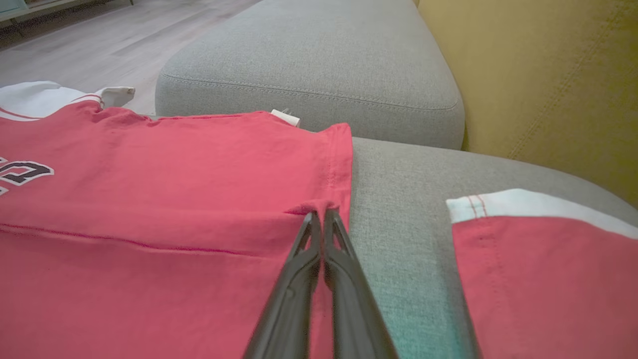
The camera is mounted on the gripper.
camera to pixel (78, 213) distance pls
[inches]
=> roughly 5.3 in
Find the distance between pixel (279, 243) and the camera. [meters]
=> roughly 0.125 m
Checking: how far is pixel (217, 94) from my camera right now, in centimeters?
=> roughly 39.3 cm
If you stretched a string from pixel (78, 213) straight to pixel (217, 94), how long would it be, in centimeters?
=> roughly 31.4 cm
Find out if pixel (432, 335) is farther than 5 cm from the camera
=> yes
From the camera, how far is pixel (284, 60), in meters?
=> roughly 0.404 m
